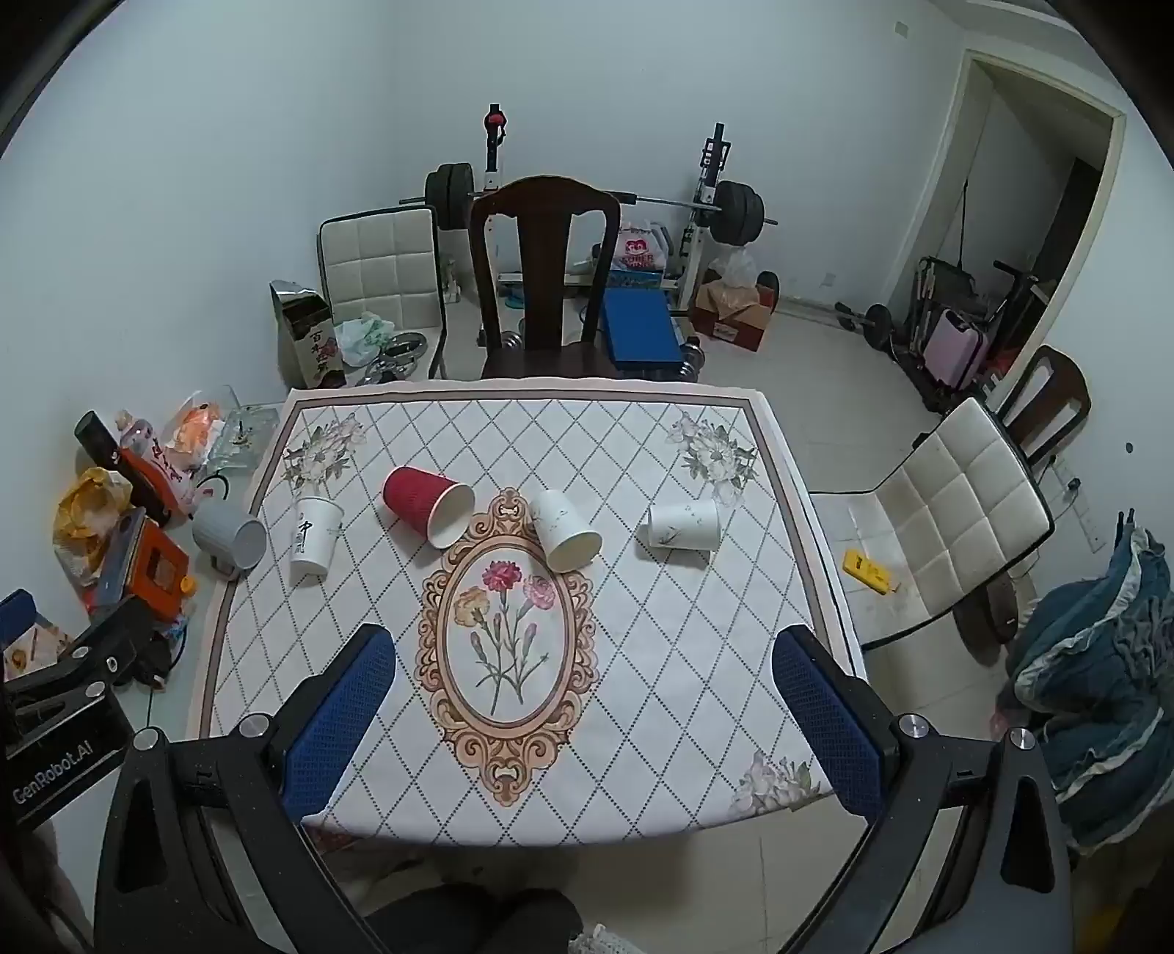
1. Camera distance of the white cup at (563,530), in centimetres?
54.0 cm
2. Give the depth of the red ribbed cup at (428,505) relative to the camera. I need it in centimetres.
53.0 cm
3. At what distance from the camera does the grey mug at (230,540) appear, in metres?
0.477 m
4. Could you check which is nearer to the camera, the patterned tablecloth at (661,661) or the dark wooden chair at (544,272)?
The patterned tablecloth
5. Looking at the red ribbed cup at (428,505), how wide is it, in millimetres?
80 mm
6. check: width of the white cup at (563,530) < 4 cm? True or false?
False
